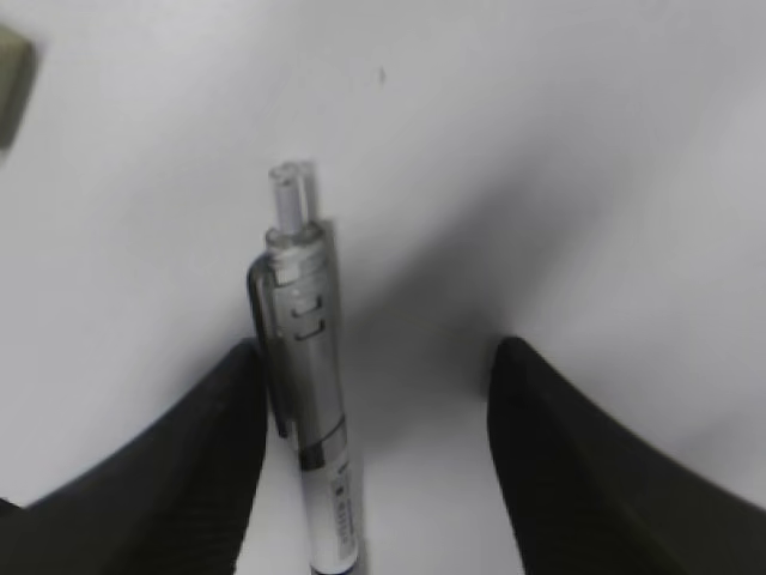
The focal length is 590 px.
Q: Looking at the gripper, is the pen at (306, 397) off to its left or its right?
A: The pen at (306, 397)? left.
